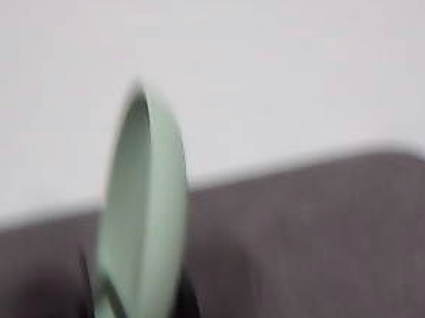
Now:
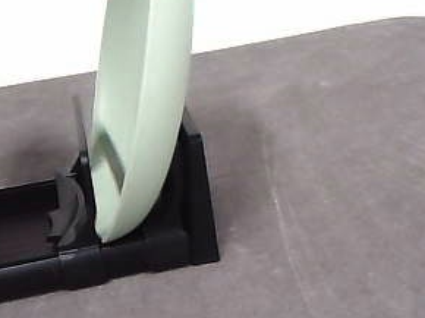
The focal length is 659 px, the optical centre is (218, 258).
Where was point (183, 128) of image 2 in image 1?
[178, 281]
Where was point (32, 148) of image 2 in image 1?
[39, 288]
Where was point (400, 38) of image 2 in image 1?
[373, 171]
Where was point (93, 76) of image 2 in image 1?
[93, 214]
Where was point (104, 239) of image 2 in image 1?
out of view
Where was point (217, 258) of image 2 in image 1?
out of view
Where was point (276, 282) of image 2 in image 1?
out of view
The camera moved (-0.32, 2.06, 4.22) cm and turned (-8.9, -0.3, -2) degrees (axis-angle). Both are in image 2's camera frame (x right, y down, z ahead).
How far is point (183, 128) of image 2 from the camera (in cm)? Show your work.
Same point in image 1: (178, 281)
Lens distortion: small
Corrected for the turn = (178, 281) rotated by (8.9, 0.3, 2) degrees = (182, 177)
Shift in y = 177 - 128 = 49 px
Pixels from centre = 177 - 258 = -81 px
Depth = (focal length * move down - pixels from centre * move ahead) / shift = (659 * 2.06 - (-81) * 4.22) / 49 = (1357.54 - (-341.82)) / 49 = 1699.36 / 49 = 34.7 cm
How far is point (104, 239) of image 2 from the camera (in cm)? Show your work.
Same point in image 1: out of view, so can't triangulate
Estimated depth: about 36.4 cm
